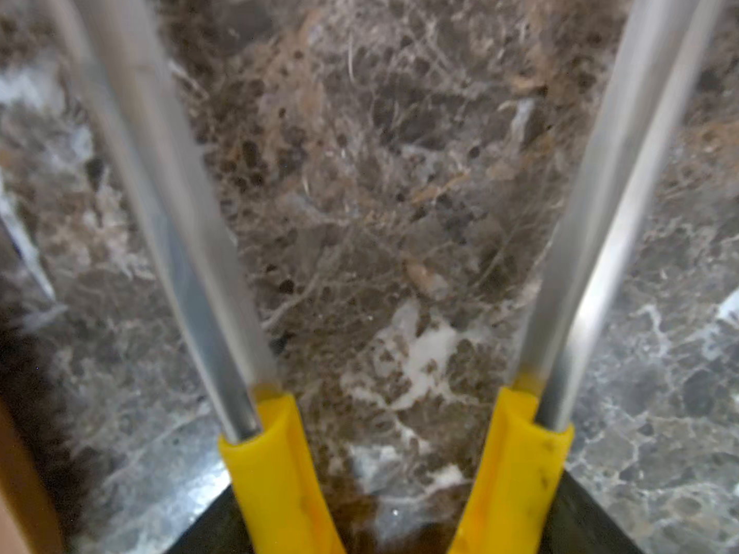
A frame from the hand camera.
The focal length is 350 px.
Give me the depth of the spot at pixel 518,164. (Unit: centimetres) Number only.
8

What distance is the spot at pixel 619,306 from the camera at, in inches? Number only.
3

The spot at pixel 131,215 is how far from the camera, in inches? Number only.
4

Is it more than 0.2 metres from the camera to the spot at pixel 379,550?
nope

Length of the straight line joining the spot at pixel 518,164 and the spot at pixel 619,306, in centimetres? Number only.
5

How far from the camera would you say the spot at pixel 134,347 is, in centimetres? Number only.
10

